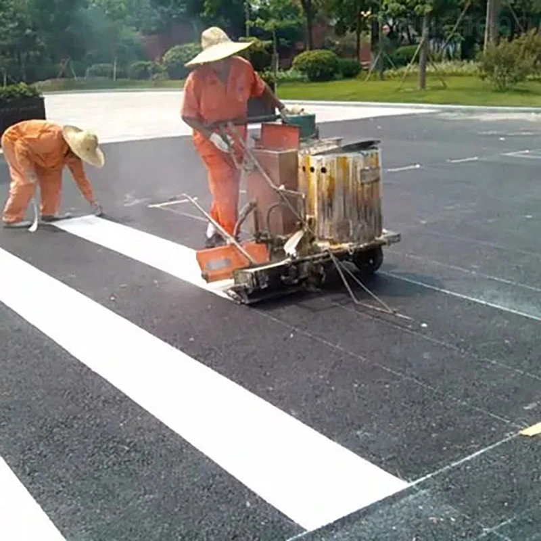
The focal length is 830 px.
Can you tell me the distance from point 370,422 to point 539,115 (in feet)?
53.2

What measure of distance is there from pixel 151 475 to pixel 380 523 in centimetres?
96

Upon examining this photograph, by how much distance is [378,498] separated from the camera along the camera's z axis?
3098 millimetres

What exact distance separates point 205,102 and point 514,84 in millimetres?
20076

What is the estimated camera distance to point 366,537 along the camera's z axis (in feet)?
9.37

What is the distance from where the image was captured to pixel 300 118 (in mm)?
6578

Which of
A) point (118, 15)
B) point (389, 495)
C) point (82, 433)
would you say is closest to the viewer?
point (389, 495)

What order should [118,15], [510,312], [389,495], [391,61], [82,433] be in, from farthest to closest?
[118,15] → [391,61] → [510,312] → [82,433] → [389,495]

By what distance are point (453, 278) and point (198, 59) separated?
2.44 m

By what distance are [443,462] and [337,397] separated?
0.78 metres

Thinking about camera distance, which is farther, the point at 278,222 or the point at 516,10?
the point at 516,10

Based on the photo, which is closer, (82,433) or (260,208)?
(82,433)

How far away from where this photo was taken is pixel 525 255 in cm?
645

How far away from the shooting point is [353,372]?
4.28m

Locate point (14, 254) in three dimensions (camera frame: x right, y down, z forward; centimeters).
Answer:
(-222, -14, 721)

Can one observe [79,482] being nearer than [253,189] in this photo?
Yes

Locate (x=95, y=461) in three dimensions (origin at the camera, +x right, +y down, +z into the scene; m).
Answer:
(-0.73, 0.80, 3.47)

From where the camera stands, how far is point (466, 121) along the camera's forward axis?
18031 millimetres

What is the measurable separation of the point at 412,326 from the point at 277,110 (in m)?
2.37

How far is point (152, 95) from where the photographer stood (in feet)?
105

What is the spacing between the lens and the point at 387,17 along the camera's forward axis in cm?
3344

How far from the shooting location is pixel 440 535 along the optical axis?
9.35 feet

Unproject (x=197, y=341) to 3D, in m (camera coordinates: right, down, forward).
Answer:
(-0.43, 0.42, 4.86)
